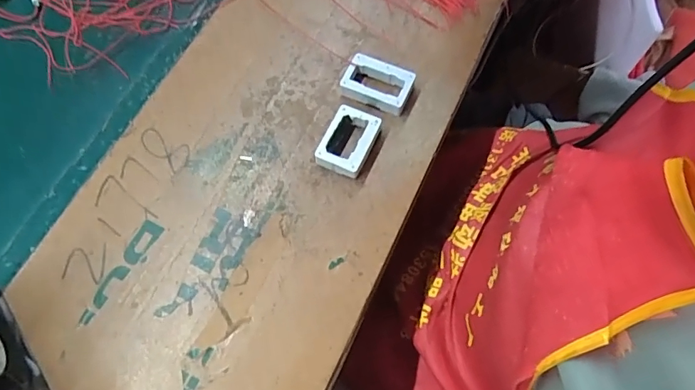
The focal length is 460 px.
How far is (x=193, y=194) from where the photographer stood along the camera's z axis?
0.392 m

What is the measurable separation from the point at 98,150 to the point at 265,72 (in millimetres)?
167

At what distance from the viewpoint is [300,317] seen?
353 millimetres

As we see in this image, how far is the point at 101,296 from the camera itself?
0.358 m

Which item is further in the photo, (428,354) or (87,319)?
(428,354)

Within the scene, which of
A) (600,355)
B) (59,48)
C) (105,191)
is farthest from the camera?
(59,48)

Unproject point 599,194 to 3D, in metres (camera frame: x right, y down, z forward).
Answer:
(0.138, 0.000, 0.251)

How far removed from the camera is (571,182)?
0.278 m

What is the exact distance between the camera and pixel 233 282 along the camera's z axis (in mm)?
363

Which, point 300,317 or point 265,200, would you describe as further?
point 265,200

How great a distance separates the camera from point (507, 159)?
488mm

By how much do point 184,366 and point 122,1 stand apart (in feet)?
1.197

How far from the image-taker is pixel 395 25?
0.455m

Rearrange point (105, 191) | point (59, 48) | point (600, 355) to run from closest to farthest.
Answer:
point (600, 355) → point (105, 191) → point (59, 48)

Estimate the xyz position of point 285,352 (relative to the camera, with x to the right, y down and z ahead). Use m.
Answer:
(-0.046, 0.118, 0.342)

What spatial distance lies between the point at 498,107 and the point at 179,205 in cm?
51.6

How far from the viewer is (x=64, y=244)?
0.375 meters

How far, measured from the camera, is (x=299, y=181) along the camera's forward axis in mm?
394

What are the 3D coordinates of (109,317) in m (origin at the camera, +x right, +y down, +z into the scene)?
(-0.183, 0.094, 0.353)

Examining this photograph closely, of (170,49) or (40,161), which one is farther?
(170,49)

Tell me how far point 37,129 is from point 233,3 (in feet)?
0.717

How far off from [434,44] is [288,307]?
28.4cm

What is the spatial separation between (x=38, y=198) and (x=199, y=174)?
0.139 metres
